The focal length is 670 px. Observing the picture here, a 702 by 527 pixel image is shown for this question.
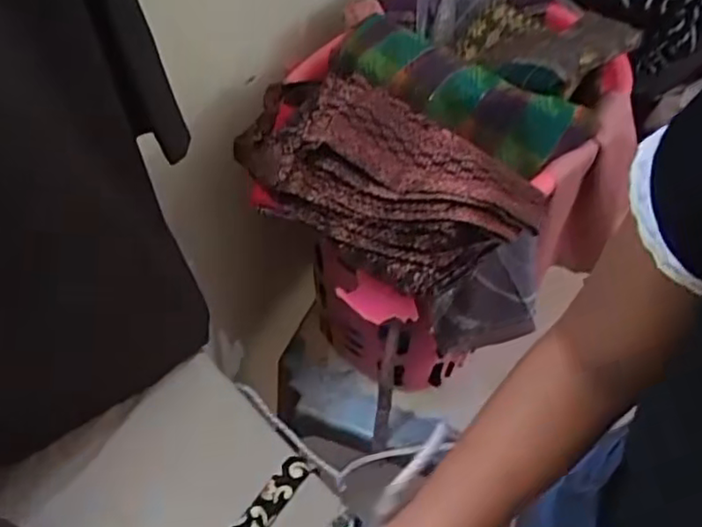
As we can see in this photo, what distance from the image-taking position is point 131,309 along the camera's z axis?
0.619 metres

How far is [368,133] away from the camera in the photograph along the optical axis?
2.081ft

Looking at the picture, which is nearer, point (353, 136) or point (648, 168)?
point (648, 168)

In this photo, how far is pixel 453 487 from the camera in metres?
0.402

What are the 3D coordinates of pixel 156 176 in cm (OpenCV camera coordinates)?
(-25.4, -11.3, 86.7)

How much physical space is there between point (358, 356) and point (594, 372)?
0.625 meters

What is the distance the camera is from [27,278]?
0.564 metres

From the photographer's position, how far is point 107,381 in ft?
2.151

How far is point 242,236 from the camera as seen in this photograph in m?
1.064

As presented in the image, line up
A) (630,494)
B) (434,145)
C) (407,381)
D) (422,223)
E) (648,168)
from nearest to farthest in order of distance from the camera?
1. (648,168)
2. (630,494)
3. (422,223)
4. (434,145)
5. (407,381)

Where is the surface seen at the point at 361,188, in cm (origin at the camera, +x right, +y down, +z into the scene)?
(1.0, -6.8, 60.4)

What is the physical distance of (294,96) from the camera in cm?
72.8

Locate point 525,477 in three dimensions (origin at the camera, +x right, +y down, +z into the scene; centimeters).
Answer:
(10.5, 12.9, 40.1)

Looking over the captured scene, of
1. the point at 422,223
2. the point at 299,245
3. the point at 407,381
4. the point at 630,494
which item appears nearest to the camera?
the point at 630,494

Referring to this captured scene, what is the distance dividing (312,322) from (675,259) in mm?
815

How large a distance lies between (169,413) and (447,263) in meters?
0.280

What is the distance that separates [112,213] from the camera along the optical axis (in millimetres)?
535

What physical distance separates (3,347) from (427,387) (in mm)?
603

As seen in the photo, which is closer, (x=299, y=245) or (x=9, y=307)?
(x=9, y=307)

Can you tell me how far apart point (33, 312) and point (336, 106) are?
0.334m

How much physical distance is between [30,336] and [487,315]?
1.584ft

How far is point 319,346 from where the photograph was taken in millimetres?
1076

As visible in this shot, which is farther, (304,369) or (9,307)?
(304,369)
